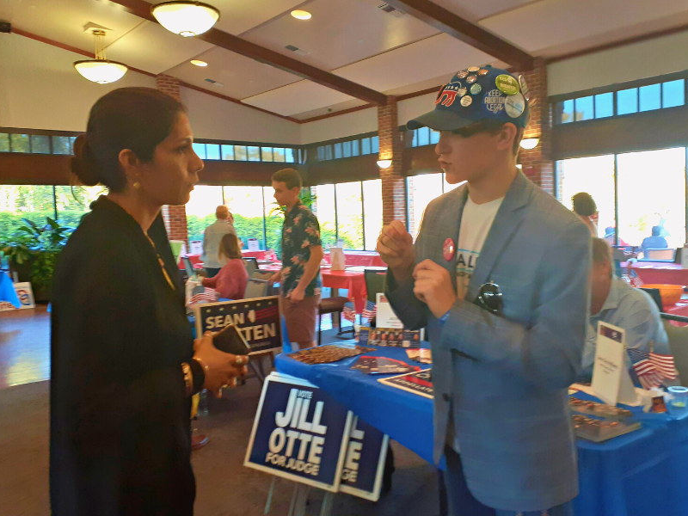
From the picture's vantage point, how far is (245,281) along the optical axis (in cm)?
477

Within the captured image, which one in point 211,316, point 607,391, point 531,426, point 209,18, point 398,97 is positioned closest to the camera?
point 531,426

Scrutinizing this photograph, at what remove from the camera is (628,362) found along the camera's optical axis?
5.92ft

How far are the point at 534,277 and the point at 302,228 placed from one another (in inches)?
97.0

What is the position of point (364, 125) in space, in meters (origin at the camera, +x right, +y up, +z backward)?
(0.47, 3.05, -12.30)

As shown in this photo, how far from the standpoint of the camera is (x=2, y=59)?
9629 mm

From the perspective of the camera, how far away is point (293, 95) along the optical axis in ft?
37.8

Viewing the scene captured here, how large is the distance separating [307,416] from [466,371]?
1358 millimetres

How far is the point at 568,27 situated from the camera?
7.25 metres

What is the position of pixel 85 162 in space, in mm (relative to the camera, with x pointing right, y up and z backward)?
(-536, 197, -1101)

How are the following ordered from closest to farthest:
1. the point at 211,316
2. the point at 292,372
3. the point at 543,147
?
the point at 292,372
the point at 211,316
the point at 543,147

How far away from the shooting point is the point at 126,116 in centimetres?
104

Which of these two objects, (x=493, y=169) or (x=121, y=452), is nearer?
(x=121, y=452)

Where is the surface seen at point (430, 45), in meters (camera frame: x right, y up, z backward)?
(1.35, 3.33, -8.31)

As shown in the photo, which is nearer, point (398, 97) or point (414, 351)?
point (414, 351)

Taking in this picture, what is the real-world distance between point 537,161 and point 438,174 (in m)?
2.53

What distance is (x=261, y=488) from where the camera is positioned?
111 inches

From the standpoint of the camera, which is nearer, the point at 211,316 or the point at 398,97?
the point at 211,316

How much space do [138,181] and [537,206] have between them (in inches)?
32.8

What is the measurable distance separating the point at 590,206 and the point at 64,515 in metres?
4.88

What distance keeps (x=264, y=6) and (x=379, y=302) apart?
20.6 feet

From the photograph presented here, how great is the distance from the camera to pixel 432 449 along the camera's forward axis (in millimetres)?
1839

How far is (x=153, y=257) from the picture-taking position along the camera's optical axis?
41.5 inches
